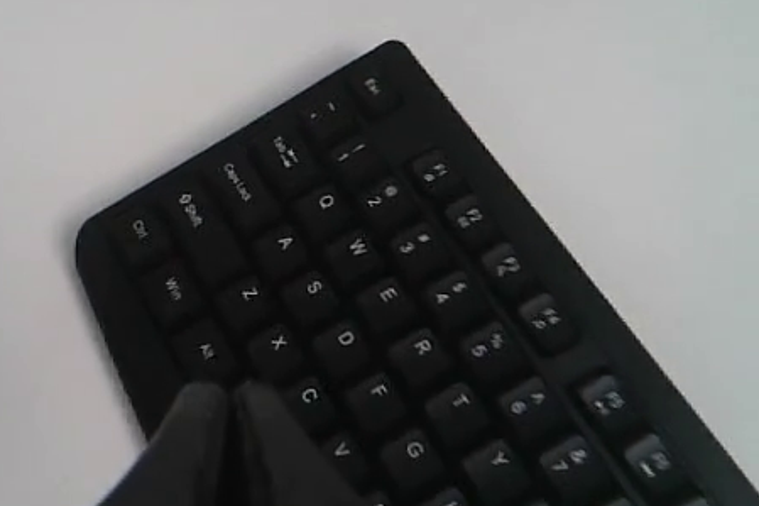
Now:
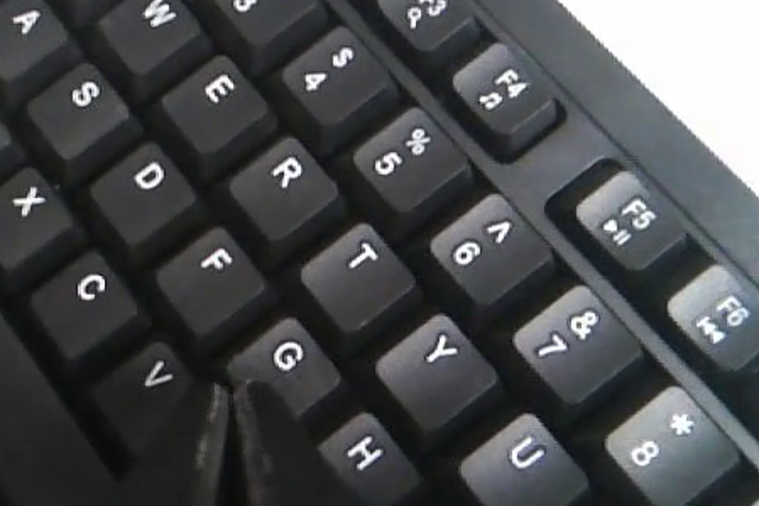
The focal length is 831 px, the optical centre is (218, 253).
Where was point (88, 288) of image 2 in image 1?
[308, 396]
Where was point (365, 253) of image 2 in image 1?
[462, 399]
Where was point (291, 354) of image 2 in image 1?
[416, 449]
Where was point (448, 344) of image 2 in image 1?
[504, 456]
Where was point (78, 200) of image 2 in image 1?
[306, 346]
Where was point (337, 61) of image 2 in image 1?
[455, 289]
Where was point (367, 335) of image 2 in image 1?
[459, 445]
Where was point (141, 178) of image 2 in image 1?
[341, 338]
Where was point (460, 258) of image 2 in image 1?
[514, 409]
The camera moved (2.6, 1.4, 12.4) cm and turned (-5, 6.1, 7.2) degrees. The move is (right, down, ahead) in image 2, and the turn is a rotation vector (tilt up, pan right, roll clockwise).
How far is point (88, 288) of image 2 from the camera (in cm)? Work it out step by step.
In image 1: (308, 396)
Lens distortion: small
Without the rotation = (308, 396) rotated by (5, -6.1, -7.2) degrees = (231, 315)
Shift in x = 231 − 88 = 143 px
Pixels from centre = 231 − 218 = 13 px
Depth = (focal length × move right − pixels from centre × move ahead) / shift = (831 × 2.6 − 13 × 12.4) / 143 = (2160.6 − 161.2) / 143 = 1999.4 / 143 = 14.0 cm
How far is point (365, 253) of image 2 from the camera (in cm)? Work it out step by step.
In image 1: (462, 399)
Lens distortion: small
Without the rotation = (462, 399) rotated by (5, -6.1, -7.2) degrees = (378, 298)
Shift in y = 298 − 253 = 45 px
Pixels from centre = 298 − 253 = 45 px
Depth = (focal length × move down − pixels from centre × move ahead) / shift = (831 × 1.4 − 45 × 12.4) / 45 = (1163.4 − 558) / 45 = 605.4 / 45 = 13.5 cm
